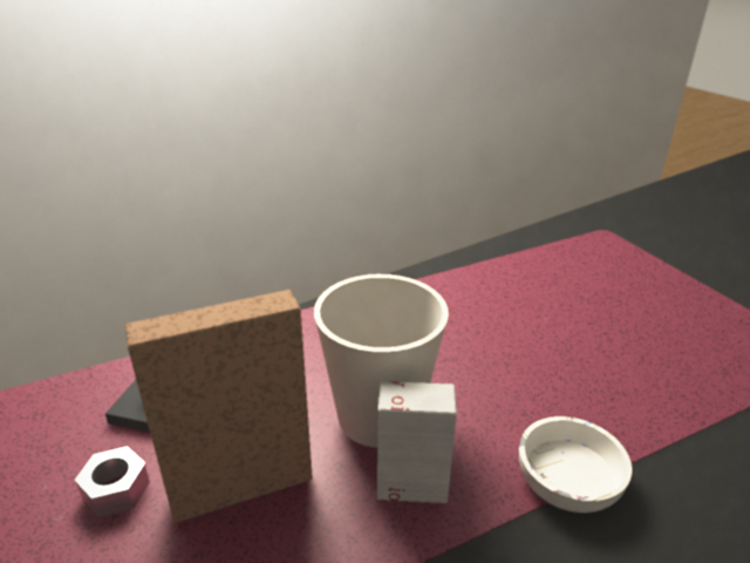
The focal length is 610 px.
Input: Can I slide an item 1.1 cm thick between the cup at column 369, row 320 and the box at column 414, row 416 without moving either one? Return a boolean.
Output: False
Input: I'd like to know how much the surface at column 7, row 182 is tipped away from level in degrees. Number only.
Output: 90
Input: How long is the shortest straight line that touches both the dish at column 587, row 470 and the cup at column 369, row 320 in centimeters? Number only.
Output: 6.2
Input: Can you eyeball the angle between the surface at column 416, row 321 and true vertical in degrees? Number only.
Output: 8
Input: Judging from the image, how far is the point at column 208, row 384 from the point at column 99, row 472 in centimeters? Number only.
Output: 11.2
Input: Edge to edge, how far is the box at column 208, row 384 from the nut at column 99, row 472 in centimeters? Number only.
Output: 1.6
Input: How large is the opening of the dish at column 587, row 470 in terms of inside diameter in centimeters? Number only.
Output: 5.7
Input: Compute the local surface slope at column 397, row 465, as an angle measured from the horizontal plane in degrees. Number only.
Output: 90
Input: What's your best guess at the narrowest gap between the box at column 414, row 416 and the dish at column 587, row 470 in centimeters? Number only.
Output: 4.2
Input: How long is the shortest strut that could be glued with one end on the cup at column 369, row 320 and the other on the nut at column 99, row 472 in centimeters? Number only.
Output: 11.6
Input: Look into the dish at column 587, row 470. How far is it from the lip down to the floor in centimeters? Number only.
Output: 1.4
